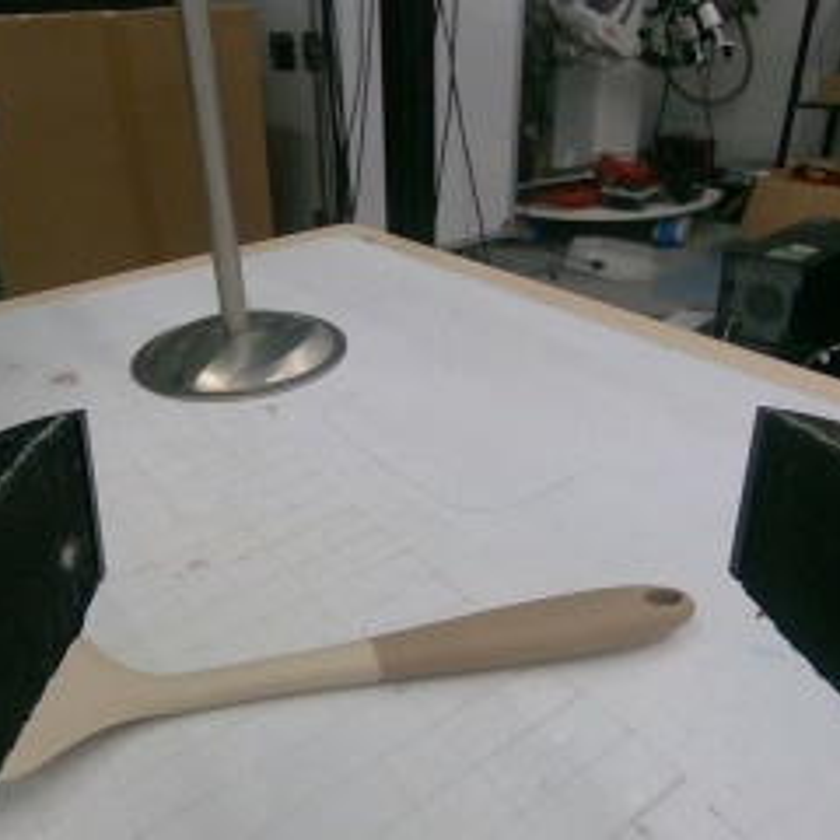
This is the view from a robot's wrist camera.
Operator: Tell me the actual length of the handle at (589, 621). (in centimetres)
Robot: 11.2 centimetres.
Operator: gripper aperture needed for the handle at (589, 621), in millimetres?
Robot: 20 millimetres wide.
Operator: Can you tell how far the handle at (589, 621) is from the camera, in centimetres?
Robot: Around 26.2 centimetres.
